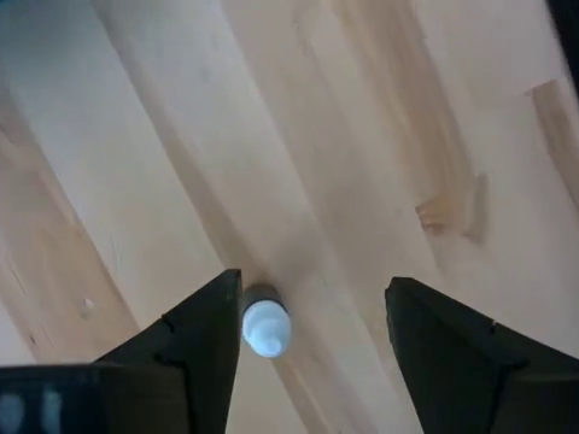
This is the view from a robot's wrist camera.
depth offset point (316, 150) relative to point (403, 291) ... 7.9 cm
distance camera to point (275, 228) ... 17.1 cm
point (434, 391) observed depth ... 7.9 cm
lens-to-point (396, 18) distance ... 17.2 cm
point (309, 276) camera distance ... 17.6 cm
point (181, 45) depth from viewpoint ... 15.8 cm
